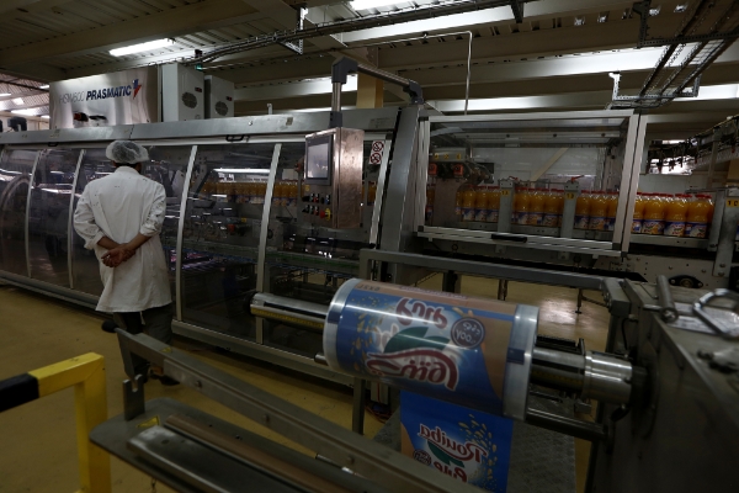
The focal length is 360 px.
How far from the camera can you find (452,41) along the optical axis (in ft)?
15.0

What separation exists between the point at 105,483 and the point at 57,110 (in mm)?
5233

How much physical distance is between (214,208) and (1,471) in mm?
2257

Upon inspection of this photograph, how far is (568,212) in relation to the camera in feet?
7.17

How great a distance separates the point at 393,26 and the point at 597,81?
12.0 ft

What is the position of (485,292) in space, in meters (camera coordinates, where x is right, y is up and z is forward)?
(1.79, -0.71, 5.50)

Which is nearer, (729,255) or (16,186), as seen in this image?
(729,255)

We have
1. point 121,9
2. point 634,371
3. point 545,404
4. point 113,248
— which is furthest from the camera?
point 121,9

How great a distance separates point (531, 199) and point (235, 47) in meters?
3.24

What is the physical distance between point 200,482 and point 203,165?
10.6ft

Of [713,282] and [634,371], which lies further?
[713,282]

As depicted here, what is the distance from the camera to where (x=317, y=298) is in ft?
10.9

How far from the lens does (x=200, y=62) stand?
3.77 m

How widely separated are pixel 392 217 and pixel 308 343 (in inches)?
58.0

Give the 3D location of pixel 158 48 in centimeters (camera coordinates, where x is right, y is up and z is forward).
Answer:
(-318, 298, 538)

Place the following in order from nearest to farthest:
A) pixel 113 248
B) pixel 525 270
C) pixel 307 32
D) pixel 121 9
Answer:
pixel 525 270
pixel 113 248
pixel 307 32
pixel 121 9

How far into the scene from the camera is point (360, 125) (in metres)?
2.46

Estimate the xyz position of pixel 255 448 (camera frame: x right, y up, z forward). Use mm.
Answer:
(-274, -484, 858)

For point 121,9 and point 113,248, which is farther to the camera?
point 121,9

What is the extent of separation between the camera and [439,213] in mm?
2725

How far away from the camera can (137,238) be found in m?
2.49

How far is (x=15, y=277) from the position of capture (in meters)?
4.45

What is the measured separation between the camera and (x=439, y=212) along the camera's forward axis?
107 inches
